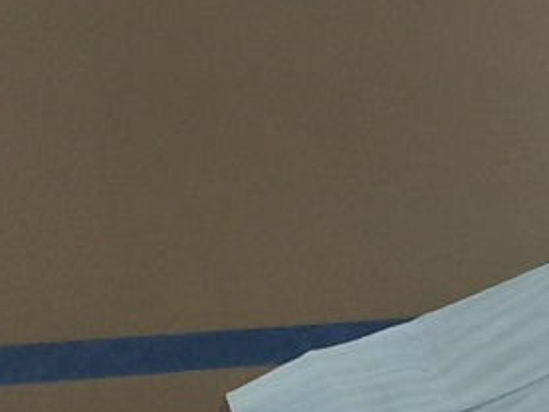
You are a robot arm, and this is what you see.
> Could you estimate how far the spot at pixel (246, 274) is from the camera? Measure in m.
0.24 m from the camera.
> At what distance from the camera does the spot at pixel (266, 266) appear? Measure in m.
I'd estimate 0.24 m.
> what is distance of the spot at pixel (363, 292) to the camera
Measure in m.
I'd say 0.23 m.
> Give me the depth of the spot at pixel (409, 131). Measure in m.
I'd estimate 0.26 m.
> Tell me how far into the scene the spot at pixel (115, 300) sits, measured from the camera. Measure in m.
Roughly 0.23 m from the viewpoint.
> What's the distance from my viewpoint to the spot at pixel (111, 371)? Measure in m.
Approximately 0.23 m.
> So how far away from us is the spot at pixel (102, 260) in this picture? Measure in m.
0.24 m from the camera.
